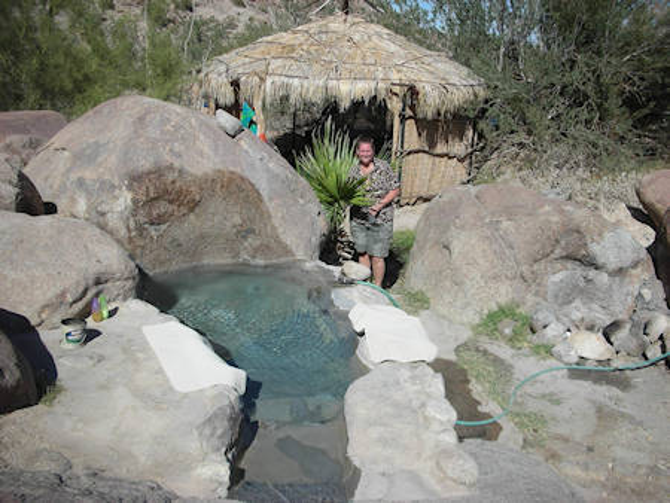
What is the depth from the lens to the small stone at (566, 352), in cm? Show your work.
Edges: (557, 342), (572, 363)
Physical size across the view ≈ 21.9 cm
Size in pixels = √((572 − 557)² + (363 − 342)²) = 26 px
Focal length ≈ 540 px
Distance from the camera = focal length × physical size ÷ size in pixels = 540 × 21.9 ÷ 26 = 454.8 cm
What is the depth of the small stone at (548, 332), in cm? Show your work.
Edges: (537, 342), (564, 326)
Physical size across the view ≈ 29.0 cm
Size in pixels = √((564 − 537)² + (342 − 326)²) = 31 px
Distance from the camera = focal length × physical size ÷ size in pixels = 540 × 29.0 ÷ 31 = 505.2 cm
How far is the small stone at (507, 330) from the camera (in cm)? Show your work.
Edges: (506, 318), (506, 339)
Physical size across the view ≈ 19.3 cm
Size in pixels = 339 − 318 = 21 px
Distance from the camera = focal length × physical size ÷ size in pixels = 540 × 19.3 ÷ 21 = 496.3 cm
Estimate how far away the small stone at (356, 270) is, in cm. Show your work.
Edges: (341, 267), (370, 276)
Physical size across the view ≈ 29.8 cm
Size in pixels = √((370 − 341)² + (276 − 267)²) = 30 px
Distance from the camera = focal length × physical size ÷ size in pixels = 540 × 29.8 ÷ 30 = 536.4 cm
